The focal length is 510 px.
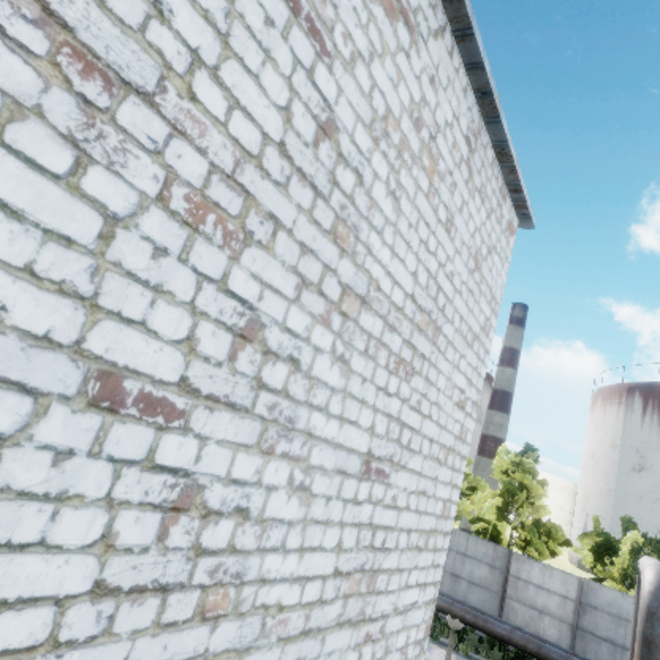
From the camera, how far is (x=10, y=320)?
102 inches

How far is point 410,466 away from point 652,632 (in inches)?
179

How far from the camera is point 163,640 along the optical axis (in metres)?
3.91

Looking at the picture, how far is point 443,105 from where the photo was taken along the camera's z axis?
6.52m

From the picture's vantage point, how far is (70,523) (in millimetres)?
3101

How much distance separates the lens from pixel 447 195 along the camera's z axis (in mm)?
7064

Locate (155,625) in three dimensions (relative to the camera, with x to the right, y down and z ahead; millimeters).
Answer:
(-1188, 1991, 3817)

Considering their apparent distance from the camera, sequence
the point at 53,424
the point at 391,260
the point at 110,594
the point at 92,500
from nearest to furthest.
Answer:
the point at 53,424
the point at 92,500
the point at 110,594
the point at 391,260

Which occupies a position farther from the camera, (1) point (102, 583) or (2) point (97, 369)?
(1) point (102, 583)

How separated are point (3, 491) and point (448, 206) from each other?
6.16 metres

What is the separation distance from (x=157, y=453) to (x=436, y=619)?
942 inches

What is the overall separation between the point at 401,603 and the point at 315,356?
4720mm

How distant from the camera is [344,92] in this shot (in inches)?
180

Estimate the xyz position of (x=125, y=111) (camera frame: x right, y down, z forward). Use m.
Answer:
(-1.19, -1.29, 2.84)

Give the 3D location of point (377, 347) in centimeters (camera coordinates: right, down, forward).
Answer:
(56, 16, 596)

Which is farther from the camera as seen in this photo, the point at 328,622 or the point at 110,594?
the point at 328,622

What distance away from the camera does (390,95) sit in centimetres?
530

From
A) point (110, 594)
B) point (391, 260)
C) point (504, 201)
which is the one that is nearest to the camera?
point (110, 594)

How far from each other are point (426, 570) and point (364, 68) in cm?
744

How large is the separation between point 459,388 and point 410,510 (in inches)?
86.6

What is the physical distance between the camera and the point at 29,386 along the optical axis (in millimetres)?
2736

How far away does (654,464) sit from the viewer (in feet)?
258

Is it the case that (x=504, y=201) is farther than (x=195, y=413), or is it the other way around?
(x=504, y=201)
